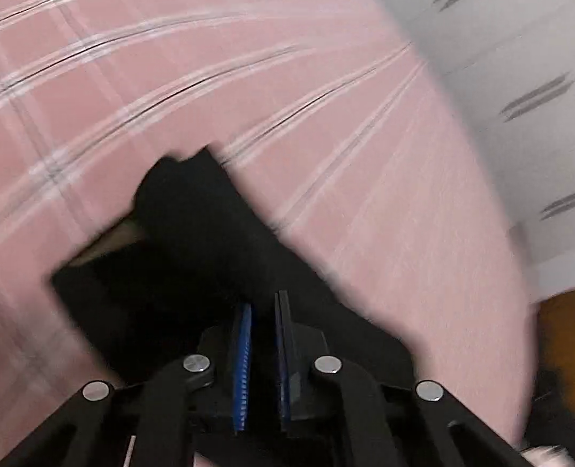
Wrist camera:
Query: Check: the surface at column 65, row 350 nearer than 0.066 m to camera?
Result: no
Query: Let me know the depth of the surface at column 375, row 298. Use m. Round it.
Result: approx. 0.39 m
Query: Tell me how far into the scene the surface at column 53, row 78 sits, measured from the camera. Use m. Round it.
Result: approx. 0.18 m
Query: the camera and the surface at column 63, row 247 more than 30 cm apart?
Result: no
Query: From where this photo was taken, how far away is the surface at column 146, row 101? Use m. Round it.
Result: approx. 0.24 m
